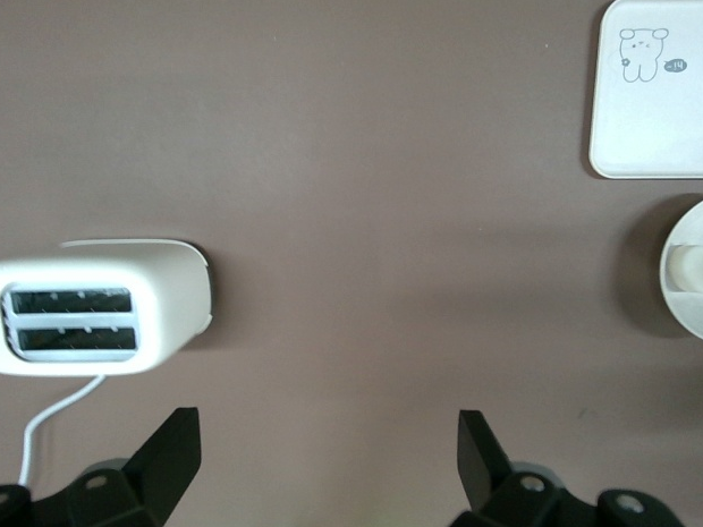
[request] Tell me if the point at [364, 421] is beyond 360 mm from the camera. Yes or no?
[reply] Yes.
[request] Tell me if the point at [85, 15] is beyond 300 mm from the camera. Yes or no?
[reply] Yes.
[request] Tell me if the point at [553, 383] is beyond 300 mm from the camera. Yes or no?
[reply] Yes.
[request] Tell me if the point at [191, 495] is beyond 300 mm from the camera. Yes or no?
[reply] Yes.
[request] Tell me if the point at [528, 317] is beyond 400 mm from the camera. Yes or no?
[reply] Yes.
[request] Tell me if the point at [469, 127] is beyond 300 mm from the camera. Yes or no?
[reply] Yes.
